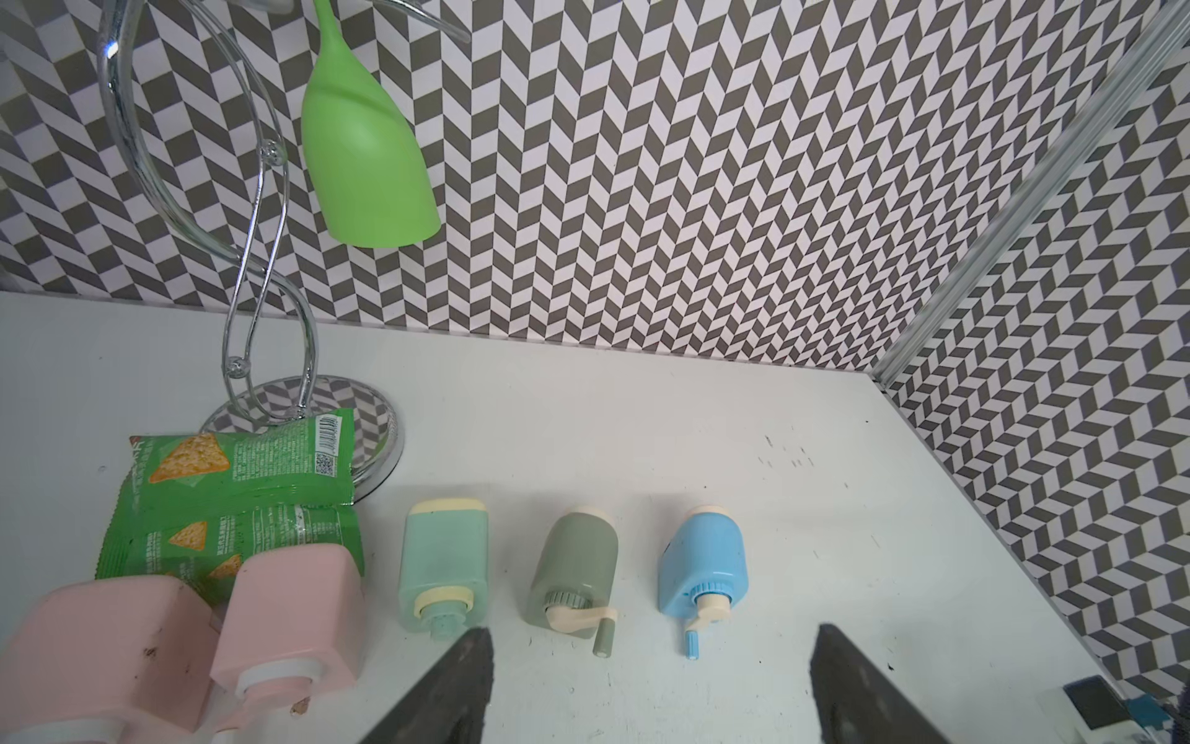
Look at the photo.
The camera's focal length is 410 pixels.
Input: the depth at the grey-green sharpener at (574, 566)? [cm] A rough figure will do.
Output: I'd say 29 cm.
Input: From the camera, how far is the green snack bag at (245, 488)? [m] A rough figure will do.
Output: Approximately 0.28 m.
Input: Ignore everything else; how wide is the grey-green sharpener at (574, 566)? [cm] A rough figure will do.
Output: Best guess: 5 cm.
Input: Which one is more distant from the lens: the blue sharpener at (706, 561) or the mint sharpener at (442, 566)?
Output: I think the blue sharpener.
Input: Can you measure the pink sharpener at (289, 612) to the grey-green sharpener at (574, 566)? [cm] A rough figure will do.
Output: approx 16 cm
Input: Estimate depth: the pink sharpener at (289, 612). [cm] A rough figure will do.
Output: About 23 cm from the camera.
